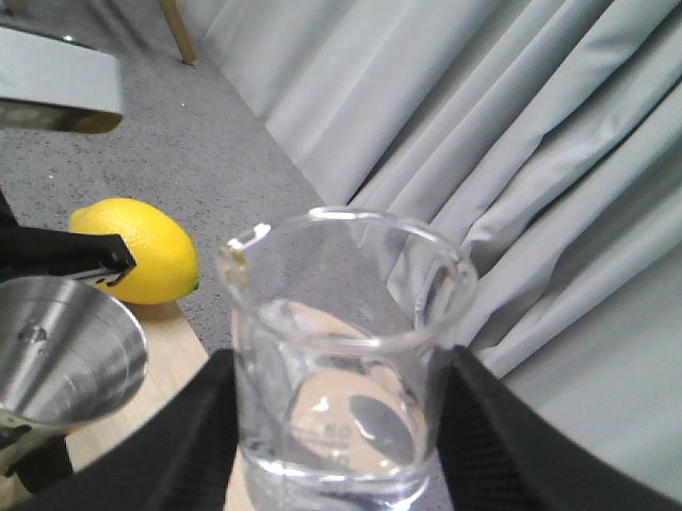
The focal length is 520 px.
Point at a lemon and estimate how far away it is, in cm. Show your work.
Pixel: (164, 276)
Endpoints: (110, 198), (165, 300)
Span in pixels = √((165 − 110)² + (300 − 198)²) = 116 px
True span ≈ 7.6 cm
Distance = focal length × true span ÷ span in pixels = 520 × 7.6 ÷ 116 = 34.1 cm
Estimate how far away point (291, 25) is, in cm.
73.5
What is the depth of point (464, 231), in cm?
58.6
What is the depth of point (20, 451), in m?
0.153
